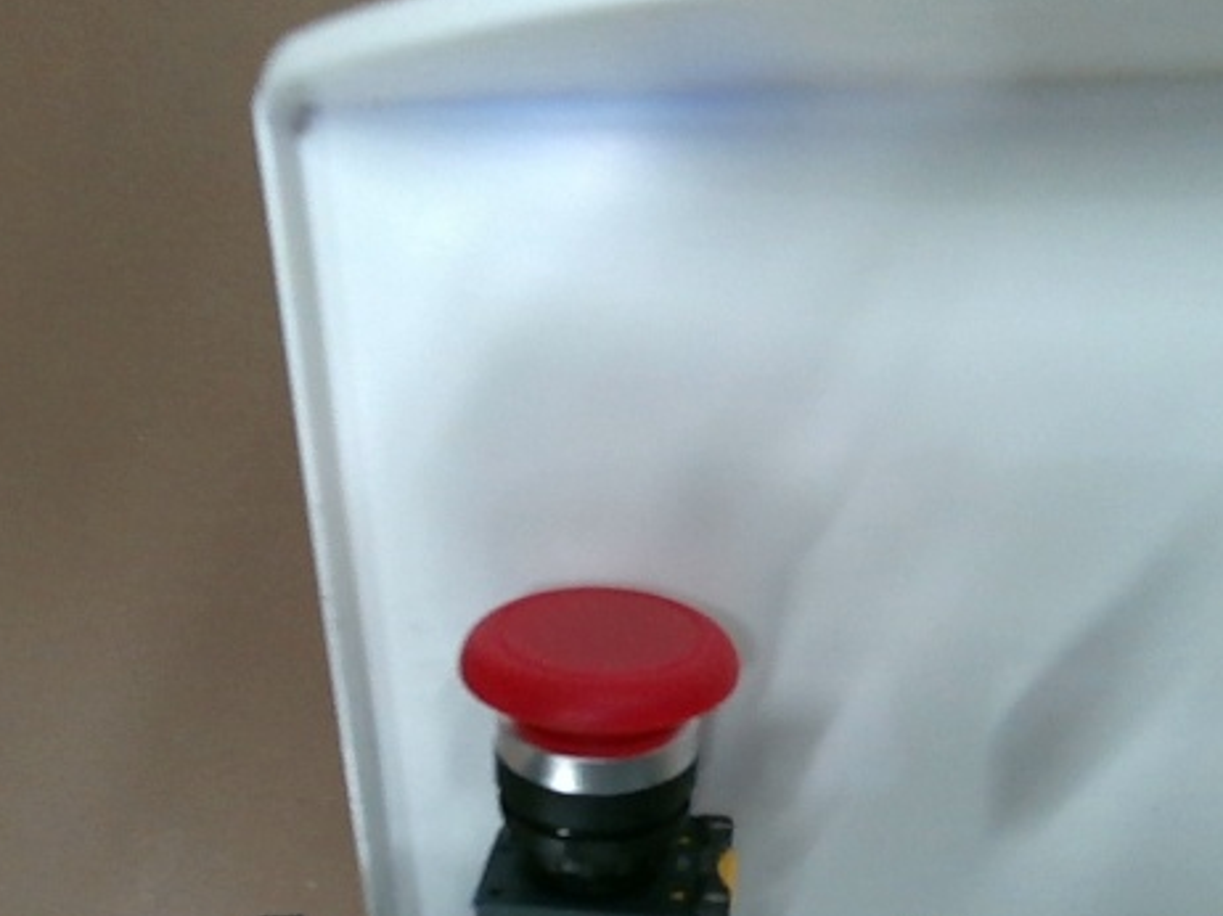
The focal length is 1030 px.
the red-capped button estimated length = 5cm.
viewer distance to the red-capped button = 18cm.
